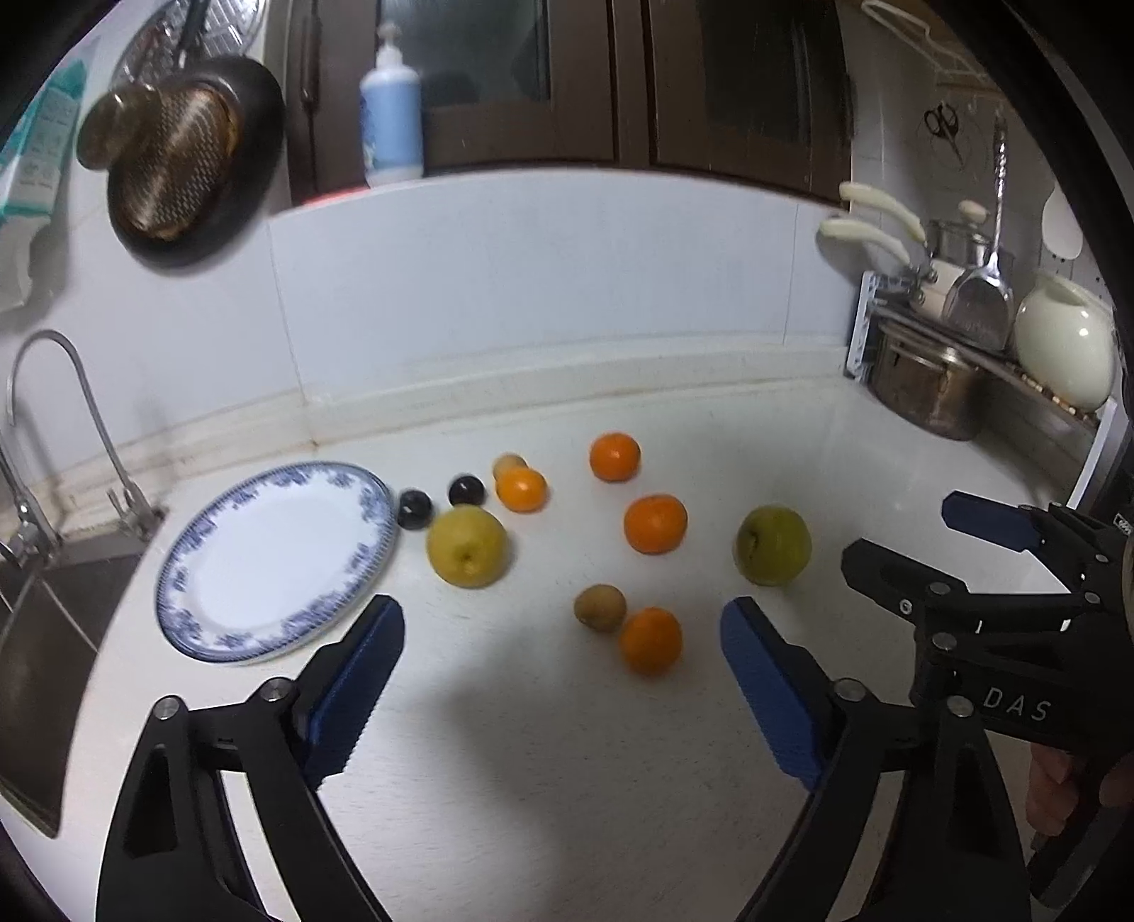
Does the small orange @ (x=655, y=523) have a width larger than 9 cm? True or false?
False.
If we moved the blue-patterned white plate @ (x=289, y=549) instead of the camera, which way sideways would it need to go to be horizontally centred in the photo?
Right.
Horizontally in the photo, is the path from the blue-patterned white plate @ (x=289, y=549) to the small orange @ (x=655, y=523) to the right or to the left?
Right.
